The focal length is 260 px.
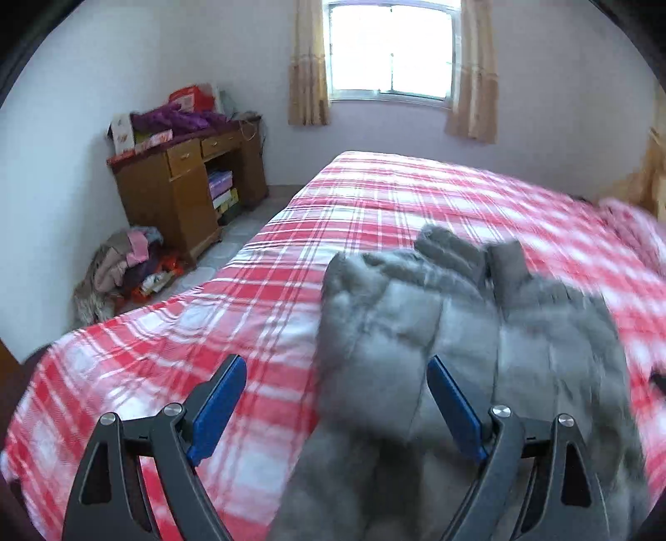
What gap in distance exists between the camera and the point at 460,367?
0.766ft

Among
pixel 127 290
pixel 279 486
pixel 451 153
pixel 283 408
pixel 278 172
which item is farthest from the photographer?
pixel 278 172

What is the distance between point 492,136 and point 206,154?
2.011m

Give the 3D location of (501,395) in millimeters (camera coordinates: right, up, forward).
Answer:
(166, -109, 204)

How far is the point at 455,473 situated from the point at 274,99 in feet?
7.640

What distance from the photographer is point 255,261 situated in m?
0.425

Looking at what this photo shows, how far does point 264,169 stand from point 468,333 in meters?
2.257

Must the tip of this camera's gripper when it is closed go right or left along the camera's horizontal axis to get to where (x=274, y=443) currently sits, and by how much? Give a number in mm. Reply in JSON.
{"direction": "left", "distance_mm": 56}

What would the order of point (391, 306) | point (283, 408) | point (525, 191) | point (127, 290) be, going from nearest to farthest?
point (283, 408), point (391, 306), point (525, 191), point (127, 290)

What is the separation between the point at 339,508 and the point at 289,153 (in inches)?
89.05

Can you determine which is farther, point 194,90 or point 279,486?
point 194,90

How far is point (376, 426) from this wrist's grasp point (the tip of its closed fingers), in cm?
10.1

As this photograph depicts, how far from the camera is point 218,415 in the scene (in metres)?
0.078

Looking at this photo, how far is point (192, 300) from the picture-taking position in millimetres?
351

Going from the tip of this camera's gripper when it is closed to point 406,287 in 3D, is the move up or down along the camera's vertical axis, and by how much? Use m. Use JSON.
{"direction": "up", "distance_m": 0.035}

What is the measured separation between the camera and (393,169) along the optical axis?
0.880 meters

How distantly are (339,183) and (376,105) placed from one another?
139.7 cm

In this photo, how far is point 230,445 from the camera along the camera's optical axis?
0.189 meters

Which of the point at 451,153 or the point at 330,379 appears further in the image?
the point at 451,153

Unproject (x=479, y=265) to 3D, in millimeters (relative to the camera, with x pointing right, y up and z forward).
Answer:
(219, 34, 352)

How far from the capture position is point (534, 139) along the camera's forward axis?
1343 millimetres

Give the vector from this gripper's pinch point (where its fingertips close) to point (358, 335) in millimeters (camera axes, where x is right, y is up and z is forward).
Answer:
(21, -11, 108)

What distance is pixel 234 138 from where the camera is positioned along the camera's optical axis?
4.894ft

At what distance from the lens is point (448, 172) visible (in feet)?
3.039

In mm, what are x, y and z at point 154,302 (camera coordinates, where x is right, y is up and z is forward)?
(-1007, -82, 1155)

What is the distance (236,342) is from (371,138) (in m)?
1.965
